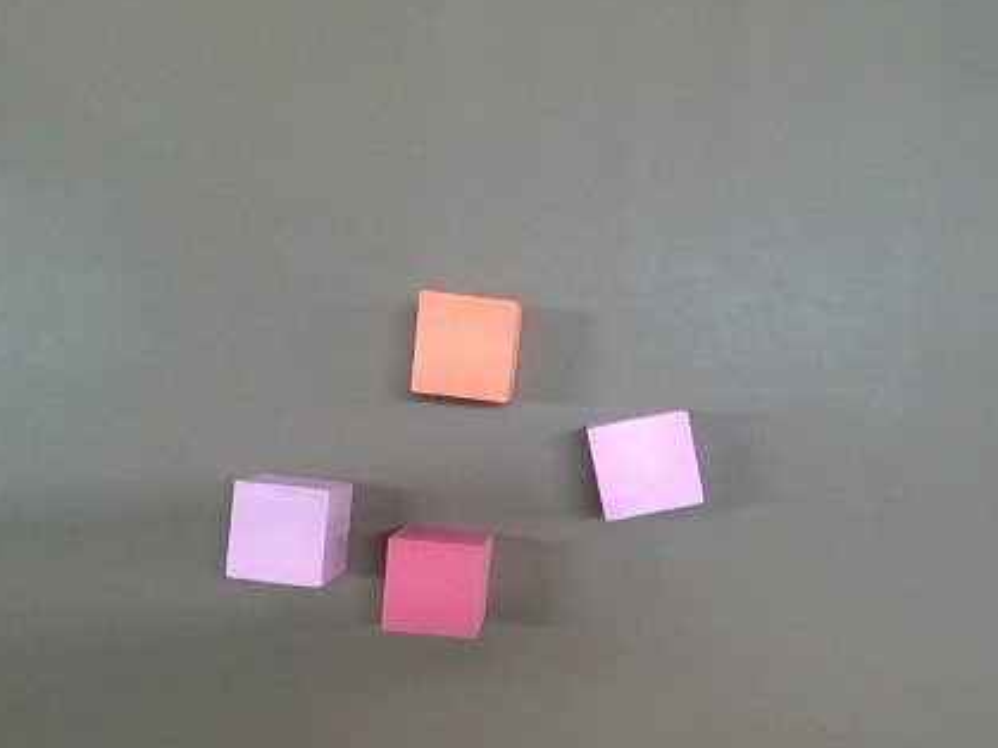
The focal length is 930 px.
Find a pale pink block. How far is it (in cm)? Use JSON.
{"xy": [641, 458], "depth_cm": 56.7}
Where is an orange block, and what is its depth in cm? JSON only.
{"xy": [468, 334], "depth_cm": 55.8}
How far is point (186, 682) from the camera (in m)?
0.646
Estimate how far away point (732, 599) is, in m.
0.641
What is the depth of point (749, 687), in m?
0.648
